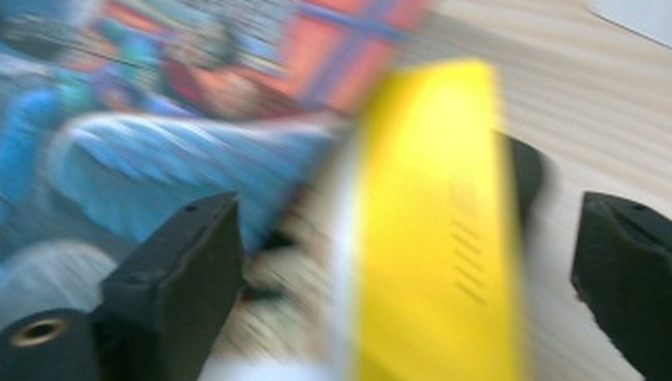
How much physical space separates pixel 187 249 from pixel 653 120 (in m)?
0.18

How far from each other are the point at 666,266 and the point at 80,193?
0.15m

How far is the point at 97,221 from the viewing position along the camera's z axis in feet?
0.45

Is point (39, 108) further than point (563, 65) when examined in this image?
No

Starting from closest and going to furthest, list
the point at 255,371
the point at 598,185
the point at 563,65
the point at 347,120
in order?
the point at 255,371 < the point at 347,120 < the point at 598,185 < the point at 563,65

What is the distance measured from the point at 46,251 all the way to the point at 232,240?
8.0 cm

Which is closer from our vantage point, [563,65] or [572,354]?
[572,354]

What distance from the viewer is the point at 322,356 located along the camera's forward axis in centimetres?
11.1

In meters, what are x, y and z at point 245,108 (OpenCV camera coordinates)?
(-0.027, -0.025, 0.141)

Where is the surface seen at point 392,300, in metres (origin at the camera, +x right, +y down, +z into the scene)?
(0.014, 0.027, 0.112)

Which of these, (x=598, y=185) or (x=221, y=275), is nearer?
(x=221, y=275)

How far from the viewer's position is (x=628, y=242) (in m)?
0.07

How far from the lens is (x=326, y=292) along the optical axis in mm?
118

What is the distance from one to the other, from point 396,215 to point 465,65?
0.05 m

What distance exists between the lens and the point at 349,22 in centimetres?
14.3

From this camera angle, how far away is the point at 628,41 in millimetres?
194

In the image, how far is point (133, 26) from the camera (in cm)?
15.9

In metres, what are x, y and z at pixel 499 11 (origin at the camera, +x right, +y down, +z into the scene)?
(0.081, -0.088, 0.223)

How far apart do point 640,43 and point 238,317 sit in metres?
0.20

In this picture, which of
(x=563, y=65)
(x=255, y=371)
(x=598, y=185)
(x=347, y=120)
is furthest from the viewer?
(x=563, y=65)

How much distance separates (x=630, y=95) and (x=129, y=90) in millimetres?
188

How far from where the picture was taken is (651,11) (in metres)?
0.20

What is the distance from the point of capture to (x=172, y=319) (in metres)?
0.07
